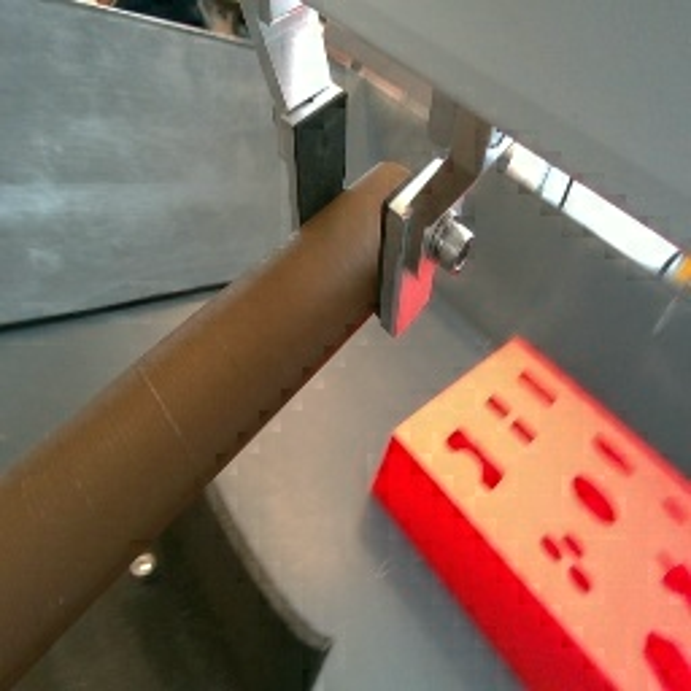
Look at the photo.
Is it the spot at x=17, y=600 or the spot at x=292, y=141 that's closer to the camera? spot at x=17, y=600
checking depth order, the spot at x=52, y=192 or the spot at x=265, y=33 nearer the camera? spot at x=265, y=33
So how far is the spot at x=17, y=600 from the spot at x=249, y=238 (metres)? 0.389
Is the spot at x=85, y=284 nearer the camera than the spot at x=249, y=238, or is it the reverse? spot at x=85, y=284
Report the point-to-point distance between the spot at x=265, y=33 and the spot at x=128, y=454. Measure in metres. 0.093
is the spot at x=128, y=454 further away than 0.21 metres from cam No.
